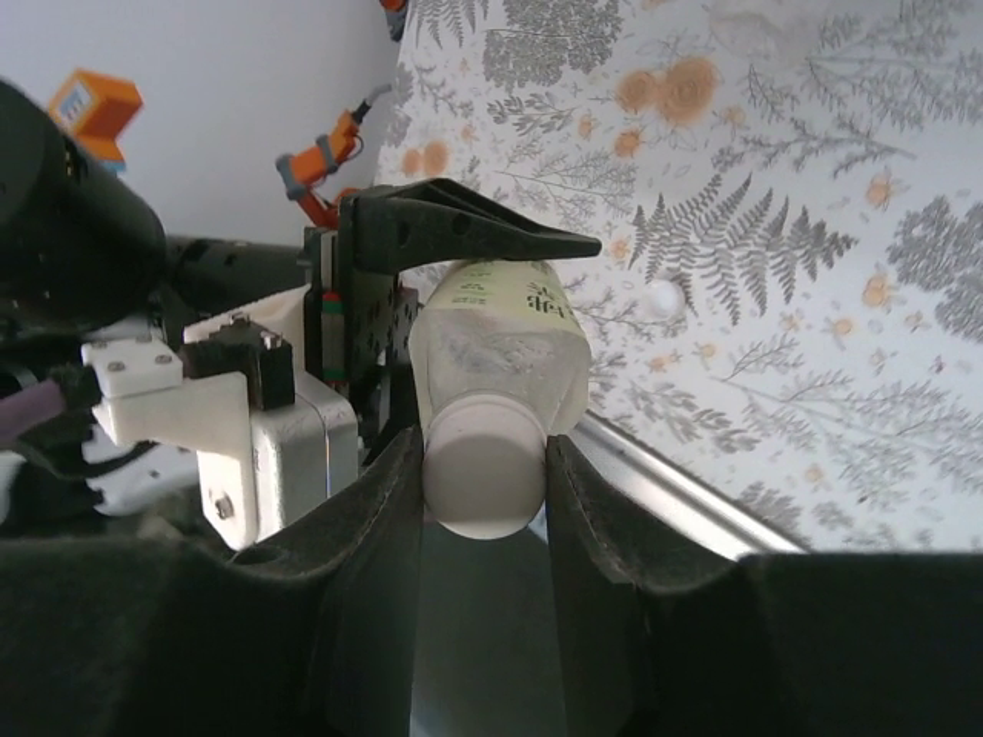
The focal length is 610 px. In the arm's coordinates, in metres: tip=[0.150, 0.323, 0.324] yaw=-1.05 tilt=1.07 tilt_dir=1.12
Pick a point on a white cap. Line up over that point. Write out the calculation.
White cap: pixel (486, 438)
Where the gripper would land: (487, 443)
Offset right in the picture ≈ 0.011 m
Offset up in the picture ≈ 0.004 m
Picture right, in the arm's axes = (cos(yaw), sin(yaw)) = (cos(-1.05), sin(-1.05)) = (0.498, -0.867)
Picture up, in the arm's axes = (-sin(yaw), cos(yaw)) = (0.867, 0.498)
Move = offset right * picture right + offset up * picture up = 0.011 * (0.498, -0.867) + 0.004 * (0.867, 0.498) = (0.009, -0.008) m
New position = tip + move = (0.150, 0.323) + (0.009, -0.008) = (0.159, 0.315) m
Length of the move = sqrt(0.009^2 + (-0.008)^2) = 0.012 m
Already lined up (within 0.02 m)? 0.012 < 0.02, so yes
